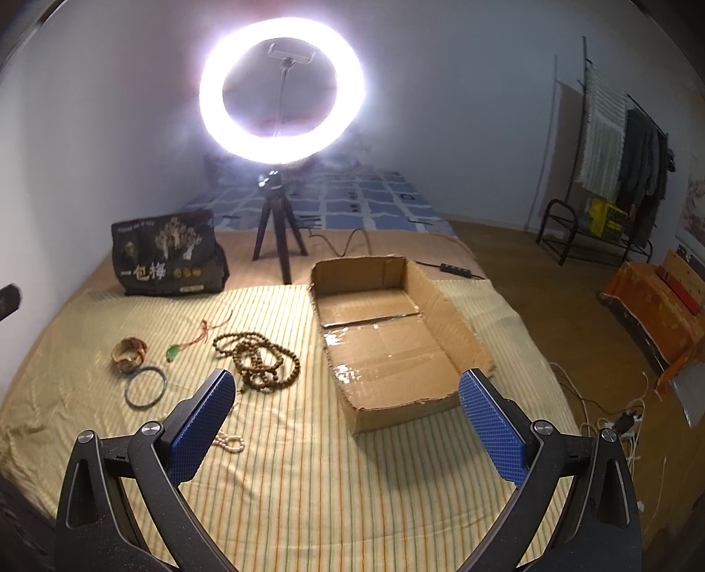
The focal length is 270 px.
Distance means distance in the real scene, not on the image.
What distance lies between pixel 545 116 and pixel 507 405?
7.320 ft

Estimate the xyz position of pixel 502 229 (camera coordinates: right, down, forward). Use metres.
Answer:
(1.174, -0.477, 1.764)

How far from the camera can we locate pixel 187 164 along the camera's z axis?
0.913 m

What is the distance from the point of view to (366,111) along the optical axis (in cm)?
136.6

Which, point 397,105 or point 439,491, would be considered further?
point 397,105

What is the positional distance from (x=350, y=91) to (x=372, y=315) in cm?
36.3

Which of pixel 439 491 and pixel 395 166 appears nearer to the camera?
pixel 439 491

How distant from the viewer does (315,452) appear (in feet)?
0.784

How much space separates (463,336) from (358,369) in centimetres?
13.9

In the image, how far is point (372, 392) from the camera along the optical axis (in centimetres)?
29.6

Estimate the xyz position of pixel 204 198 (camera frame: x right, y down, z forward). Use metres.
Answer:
(-0.606, -0.405, 0.994)

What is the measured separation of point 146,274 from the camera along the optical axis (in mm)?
400

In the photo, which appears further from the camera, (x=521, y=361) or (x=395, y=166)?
(x=395, y=166)

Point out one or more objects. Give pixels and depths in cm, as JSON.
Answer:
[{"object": "pale beads", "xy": [229, 440], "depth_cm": 23.9}, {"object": "pendant", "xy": [173, 352], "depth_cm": 32.4}, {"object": "prayer beads", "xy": [260, 359], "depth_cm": 33.0}, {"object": "box", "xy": [441, 304], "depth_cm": 36.4}]

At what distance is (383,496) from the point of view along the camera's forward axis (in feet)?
0.664

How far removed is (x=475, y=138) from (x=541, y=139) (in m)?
0.575

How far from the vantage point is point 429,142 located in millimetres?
1478

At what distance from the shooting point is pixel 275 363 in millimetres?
331
